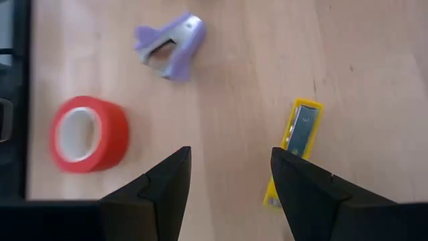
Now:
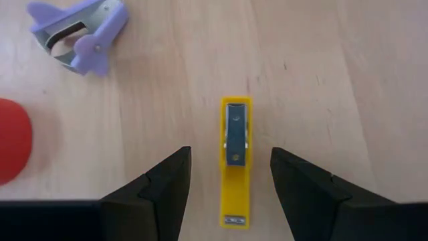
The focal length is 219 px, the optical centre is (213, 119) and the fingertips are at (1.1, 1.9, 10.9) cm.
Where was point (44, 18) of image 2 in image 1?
[145, 38]
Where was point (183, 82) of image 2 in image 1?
[254, 85]
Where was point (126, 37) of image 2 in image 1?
[203, 48]
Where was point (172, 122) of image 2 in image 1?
[245, 120]
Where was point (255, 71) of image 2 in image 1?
[321, 74]
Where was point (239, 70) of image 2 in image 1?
[305, 74]
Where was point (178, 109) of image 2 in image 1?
[249, 109]
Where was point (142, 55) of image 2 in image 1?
[218, 63]
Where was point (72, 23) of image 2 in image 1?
[164, 41]
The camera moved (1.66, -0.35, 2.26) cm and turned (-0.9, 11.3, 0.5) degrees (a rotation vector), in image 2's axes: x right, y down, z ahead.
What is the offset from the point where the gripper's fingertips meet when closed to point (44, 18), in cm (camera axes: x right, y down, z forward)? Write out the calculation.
In image 1: (145, 38)
Lens distortion: small
With the camera's turn undone = (145, 38) rotated by (0.9, -11.3, -0.5) degrees = (92, 28)
Disparity in x = 92 - 44 = 48 px
Pixels from centre = 92 - 213 = -121 px
Depth = (focal length × move right - pixels from centre × move ahead) / disparity = (219 × 1.66 - (-121) × 2.26) / 48 = (363.54 - (-273.46)) / 48 = 637 / 48 = 13.3 cm
Right of the camera ≈ -10.4 cm
Down from the camera ≈ -6.2 cm
Offset = (right, down, depth) - fingertips = (-10.4, -6.2, 13.3) - (1.1, 1.9, 10.9) = (-11.5, -8.1, 2.4) cm
Between the fingers? no
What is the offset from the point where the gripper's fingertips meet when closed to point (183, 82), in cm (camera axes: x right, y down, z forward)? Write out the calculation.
In image 1: (254, 85)
Lens distortion: small
With the camera's turn undone = (254, 85) rotated by (0.9, -11.3, -0.5) degrees = (210, 82)
Disparity in x = 210 - 183 = 27 px
Pixels from centre = 210 - 213 = -3 px
Depth = (focal length × move right - pixels from centre × move ahead) / disparity = (219 × 1.66 - (-3) × 2.26) / 27 = (363.54 - (-6.78)) / 27 = 370.32 / 27 = 13.7 cm
Right of the camera = (x - centre x) × depth / focal length = (183 - 213) × 13.7 / 219 = -1.9 cm
Down from the camera = (y - centre y) × depth / focal length = (82 - 119) × 13.7 / 219 = -2.3 cm
Offset = (right, down, depth) - fingertips = (-1.9, -2.3, 13.7) - (1.1, 1.9, 10.9) = (-3.0, -4.2, 2.8) cm
Between the fingers? no
